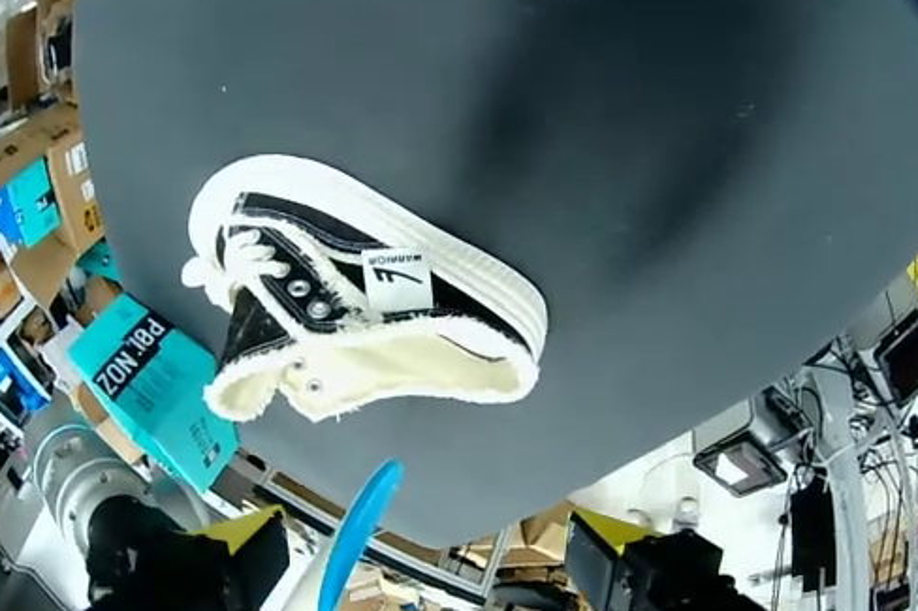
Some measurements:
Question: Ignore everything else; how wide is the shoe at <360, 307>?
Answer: 0.135 m

